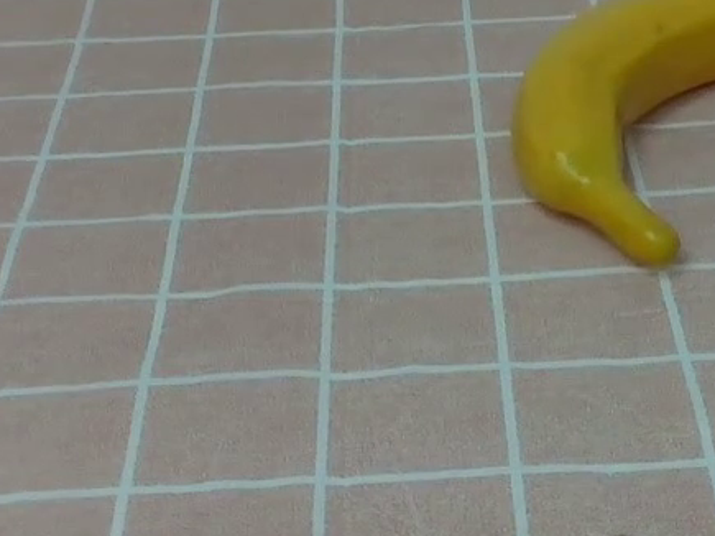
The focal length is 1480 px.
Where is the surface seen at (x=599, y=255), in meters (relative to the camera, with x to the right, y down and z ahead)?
(0.069, -0.004, 0.422)

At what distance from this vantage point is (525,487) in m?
0.35

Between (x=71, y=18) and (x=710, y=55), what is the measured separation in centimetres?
23.6

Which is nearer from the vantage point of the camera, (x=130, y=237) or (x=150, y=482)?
(x=150, y=482)

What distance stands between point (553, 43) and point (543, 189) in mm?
58

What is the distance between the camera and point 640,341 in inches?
15.37

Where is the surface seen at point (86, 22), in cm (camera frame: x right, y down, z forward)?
(-10.0, -9.1, 55.6)

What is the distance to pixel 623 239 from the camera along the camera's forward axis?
1.353 feet

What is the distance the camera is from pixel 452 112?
49.1 centimetres

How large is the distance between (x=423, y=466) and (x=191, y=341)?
0.08 metres

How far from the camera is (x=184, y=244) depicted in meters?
0.44

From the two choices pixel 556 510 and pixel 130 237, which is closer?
pixel 556 510

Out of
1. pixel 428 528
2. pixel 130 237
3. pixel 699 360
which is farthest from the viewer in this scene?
pixel 130 237

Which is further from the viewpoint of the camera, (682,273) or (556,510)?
(682,273)

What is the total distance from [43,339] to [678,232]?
0.18 metres

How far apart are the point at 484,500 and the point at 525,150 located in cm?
13.4

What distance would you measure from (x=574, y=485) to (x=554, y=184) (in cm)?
11.2

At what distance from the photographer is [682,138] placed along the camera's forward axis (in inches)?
18.51

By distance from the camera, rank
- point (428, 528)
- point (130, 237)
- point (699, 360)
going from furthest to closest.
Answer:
point (130, 237) > point (699, 360) > point (428, 528)

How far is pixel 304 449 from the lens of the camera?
0.36 metres

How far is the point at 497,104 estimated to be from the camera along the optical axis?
0.49 m

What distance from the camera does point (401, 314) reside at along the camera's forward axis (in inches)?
15.92

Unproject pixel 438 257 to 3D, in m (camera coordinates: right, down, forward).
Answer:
(0.023, -0.003, 0.425)
